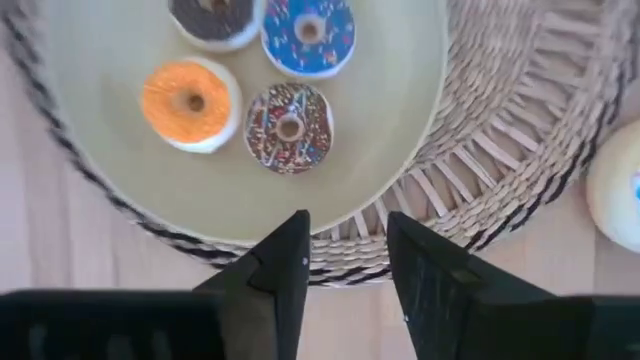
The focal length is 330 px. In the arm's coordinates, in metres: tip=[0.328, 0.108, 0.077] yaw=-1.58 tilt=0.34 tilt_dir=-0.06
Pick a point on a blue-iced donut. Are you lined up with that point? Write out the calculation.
Blue-iced donut: at (310, 25)
Going straight down, the gripper lands at: (339, 212)
Gap right in the image: about -0.015 m
Gap up in the image: about 0.095 m
Image right, in the arm's axes = (cos(yaw), sin(yaw)) = (cos(-1.58), sin(-1.58)) = (-0.009, -1.000)
Image up, in the arm's axes = (-sin(yaw), cos(yaw)) = (1.000, -0.009)
Move = gap right * image right + gap up * image up = -0.015 * (-0.009, -1.000) + 0.095 * (1.000, -0.009) = (0.095, 0.014) m
Goal = tip + move = (0.328, 0.108) + (0.095, 0.014) = (0.423, 0.122) m
Length of the move = sqrt(0.095^2 + 0.014^2) = 0.096 m
Lined up (within 0.02 m)? 0.096 >= 0.02, so no
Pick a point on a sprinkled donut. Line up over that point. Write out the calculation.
Sprinkled donut: at (290, 119)
Going straight down, the gripper lands at: (339, 212)
Gap right in the image: about -0.025 m
Gap up in the image: about 0.049 m
Image right, in the arm's axes = (cos(yaw), sin(yaw)) = (cos(-1.58), sin(-1.58)) = (-0.009, -1.000)
Image up, in the arm's axes = (-sin(yaw), cos(yaw)) = (1.000, -0.009)
Move = gap right * image right + gap up * image up = -0.025 * (-0.009, -1.000) + 0.049 * (1.000, -0.009) = (0.049, 0.025) m
Goal = tip + move = (0.328, 0.108) + (0.049, 0.025) = (0.377, 0.133) m
Length of the move = sqrt(0.049^2 + 0.025^2) = 0.055 m
Lined up to begin with (within 0.02 m)? 0.055 >= 0.02, so no
